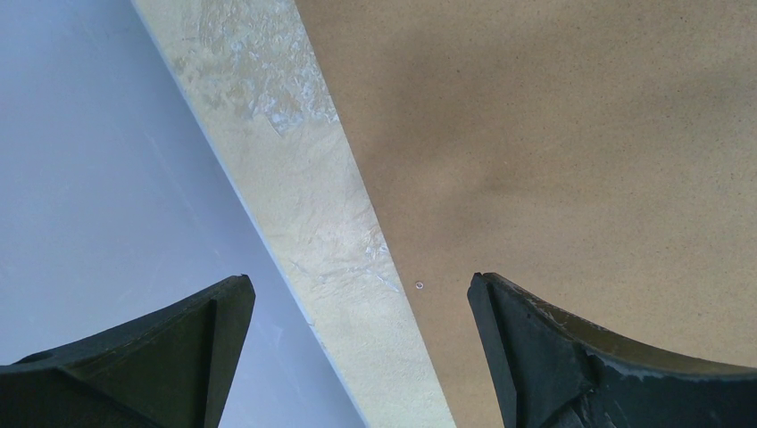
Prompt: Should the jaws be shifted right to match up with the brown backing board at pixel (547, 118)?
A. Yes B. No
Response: A.

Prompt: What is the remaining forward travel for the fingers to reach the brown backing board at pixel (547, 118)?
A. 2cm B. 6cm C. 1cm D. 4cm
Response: B.

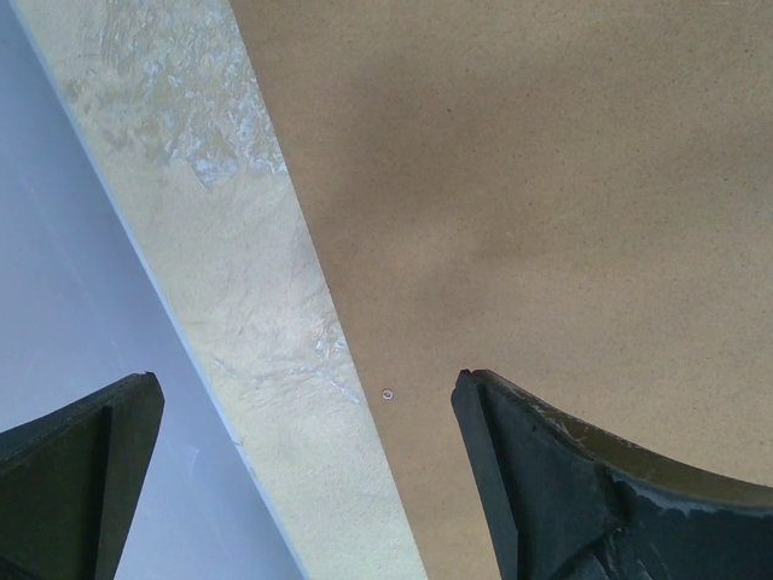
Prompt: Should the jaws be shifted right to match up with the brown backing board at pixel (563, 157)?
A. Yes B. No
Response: A.

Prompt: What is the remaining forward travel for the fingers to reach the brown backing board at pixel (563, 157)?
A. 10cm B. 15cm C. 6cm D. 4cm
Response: C.

